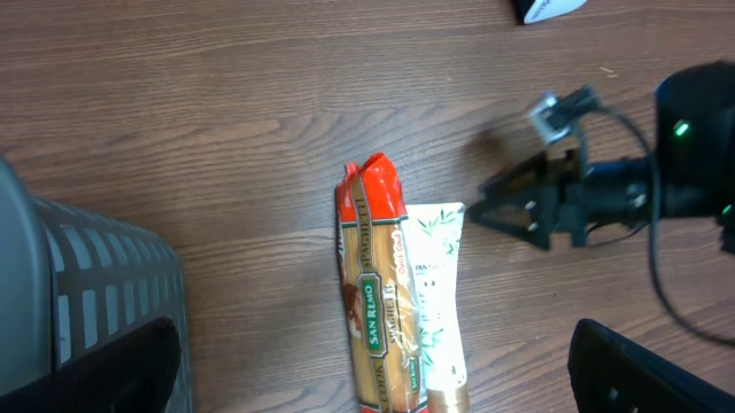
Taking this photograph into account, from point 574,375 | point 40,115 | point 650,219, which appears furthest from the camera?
point 40,115

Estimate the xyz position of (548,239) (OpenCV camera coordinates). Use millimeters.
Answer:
(156, 28, 325)

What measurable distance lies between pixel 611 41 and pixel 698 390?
532 millimetres

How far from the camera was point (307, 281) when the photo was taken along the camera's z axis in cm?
38.9

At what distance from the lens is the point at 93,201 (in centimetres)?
36.4

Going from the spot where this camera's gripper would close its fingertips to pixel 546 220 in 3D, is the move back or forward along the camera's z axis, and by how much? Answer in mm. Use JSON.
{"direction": "forward", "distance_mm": 224}

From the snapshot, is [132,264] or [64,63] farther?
[64,63]

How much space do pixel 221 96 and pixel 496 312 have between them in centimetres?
38.0

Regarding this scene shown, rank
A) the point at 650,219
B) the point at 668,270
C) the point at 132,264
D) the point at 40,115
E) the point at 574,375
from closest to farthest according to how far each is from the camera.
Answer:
the point at 574,375 → the point at 132,264 → the point at 650,219 → the point at 40,115 → the point at 668,270

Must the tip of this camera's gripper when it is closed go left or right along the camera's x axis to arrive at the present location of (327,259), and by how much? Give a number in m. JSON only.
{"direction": "left", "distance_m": 0.043}

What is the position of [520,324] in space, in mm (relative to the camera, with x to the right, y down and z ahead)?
(171, 132, 420)

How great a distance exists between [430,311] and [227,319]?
0.203 metres

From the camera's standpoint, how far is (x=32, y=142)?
14.17 inches

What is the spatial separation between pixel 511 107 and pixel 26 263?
44.4 centimetres

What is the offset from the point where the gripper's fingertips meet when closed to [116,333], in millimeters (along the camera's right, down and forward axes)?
(-138, 35, 108)

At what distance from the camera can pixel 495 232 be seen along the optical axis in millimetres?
422

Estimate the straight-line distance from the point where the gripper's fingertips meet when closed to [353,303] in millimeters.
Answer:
280

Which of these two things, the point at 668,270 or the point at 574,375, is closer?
the point at 574,375

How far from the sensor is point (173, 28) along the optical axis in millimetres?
388

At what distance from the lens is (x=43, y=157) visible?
360mm

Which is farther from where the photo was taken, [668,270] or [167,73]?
[668,270]

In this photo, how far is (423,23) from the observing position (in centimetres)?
42.9

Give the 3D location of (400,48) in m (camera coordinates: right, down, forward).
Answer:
(0.035, -0.181, 0.423)

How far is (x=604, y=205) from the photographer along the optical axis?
0.311 metres

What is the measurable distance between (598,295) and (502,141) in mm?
215

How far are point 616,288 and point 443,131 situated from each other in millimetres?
279

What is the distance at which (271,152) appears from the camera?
1.290 ft
